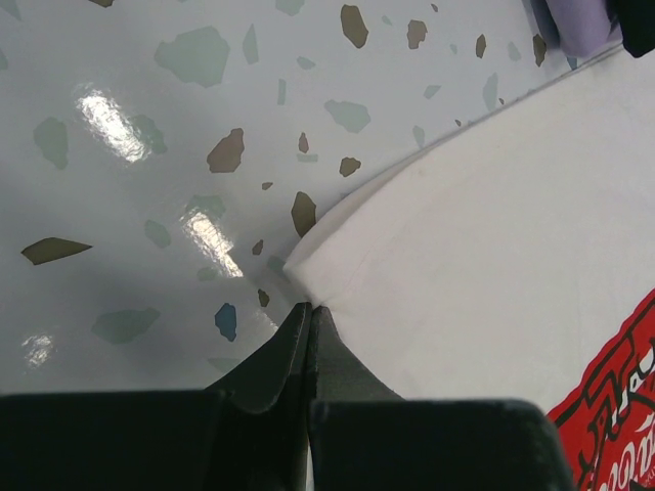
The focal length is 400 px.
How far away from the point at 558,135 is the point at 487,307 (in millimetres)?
133

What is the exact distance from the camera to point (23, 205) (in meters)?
0.126

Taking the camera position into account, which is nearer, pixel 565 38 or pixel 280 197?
pixel 280 197

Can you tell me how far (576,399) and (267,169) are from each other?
12.08 inches

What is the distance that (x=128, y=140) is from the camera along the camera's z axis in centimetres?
13.9

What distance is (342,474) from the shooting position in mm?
30

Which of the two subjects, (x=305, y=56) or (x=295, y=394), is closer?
(x=295, y=394)

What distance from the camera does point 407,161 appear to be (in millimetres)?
205

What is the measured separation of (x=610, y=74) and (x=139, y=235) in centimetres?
35.2

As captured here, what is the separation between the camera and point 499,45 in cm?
23.7

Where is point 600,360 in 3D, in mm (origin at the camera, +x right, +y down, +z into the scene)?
(223, 94, 331)

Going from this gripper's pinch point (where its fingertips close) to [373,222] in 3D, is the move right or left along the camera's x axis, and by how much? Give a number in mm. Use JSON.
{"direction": "right", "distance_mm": 27}

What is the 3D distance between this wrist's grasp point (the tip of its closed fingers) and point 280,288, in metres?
0.031

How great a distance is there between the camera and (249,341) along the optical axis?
16.9cm

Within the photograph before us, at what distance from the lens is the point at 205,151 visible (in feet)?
0.504

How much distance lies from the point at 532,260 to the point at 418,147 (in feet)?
0.406

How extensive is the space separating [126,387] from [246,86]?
0.407 ft

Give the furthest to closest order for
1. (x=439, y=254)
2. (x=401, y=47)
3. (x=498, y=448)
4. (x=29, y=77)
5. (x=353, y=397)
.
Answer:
(x=439, y=254) > (x=401, y=47) > (x=29, y=77) > (x=353, y=397) > (x=498, y=448)

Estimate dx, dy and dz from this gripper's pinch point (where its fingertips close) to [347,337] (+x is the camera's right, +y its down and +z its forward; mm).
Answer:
(15, 18, 43)

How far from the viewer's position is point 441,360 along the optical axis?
22.7cm

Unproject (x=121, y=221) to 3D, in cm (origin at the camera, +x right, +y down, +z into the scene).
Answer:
(-7.5, -1.0, 14.0)

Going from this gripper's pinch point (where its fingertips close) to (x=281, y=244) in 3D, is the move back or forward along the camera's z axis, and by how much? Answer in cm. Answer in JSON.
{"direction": "forward", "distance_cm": 2.5}

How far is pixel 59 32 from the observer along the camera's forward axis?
0.127 meters

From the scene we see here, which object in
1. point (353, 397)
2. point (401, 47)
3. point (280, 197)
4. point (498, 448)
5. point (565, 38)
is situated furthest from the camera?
point (565, 38)

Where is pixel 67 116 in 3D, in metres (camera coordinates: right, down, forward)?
(-0.088, -0.044, 0.130)

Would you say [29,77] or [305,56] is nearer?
[29,77]

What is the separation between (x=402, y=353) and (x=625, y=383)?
11.07 inches
